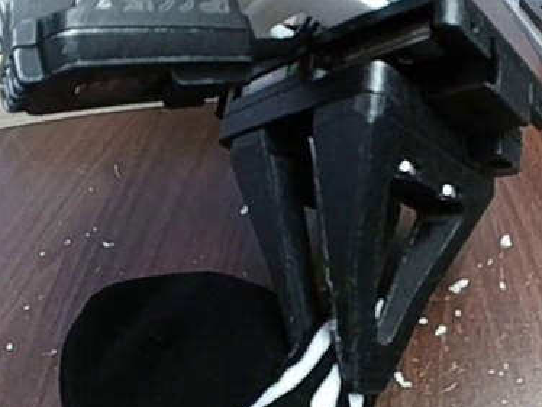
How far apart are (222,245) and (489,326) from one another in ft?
0.38

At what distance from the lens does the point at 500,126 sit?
0.13 metres

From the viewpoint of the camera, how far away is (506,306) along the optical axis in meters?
0.16

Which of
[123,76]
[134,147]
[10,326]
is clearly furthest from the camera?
[134,147]

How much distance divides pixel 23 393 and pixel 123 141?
17.6cm

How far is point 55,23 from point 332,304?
94mm

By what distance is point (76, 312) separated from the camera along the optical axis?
19.5 cm

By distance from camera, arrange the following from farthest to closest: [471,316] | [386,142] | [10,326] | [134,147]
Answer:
[134,147] → [10,326] → [471,316] → [386,142]

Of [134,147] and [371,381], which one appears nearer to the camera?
[371,381]

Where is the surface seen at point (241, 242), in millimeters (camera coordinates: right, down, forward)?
(-13, 17, 210)

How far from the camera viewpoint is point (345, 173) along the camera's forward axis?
12.0cm

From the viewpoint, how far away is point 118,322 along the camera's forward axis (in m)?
0.18

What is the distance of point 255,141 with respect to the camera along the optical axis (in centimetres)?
14.9

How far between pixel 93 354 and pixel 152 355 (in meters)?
0.02

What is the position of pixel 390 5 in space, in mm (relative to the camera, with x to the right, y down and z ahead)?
(29, -53, 118)

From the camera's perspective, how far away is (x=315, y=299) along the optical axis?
0.463ft

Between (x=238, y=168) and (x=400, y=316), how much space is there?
0.224 feet

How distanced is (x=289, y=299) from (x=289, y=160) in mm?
42

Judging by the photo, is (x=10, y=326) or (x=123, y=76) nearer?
(x=123, y=76)

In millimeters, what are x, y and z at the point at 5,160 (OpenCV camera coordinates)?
(-196, -36, 326)

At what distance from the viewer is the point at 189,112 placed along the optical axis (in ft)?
1.04

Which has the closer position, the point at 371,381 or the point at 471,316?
the point at 371,381

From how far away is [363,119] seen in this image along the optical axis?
11.4 centimetres
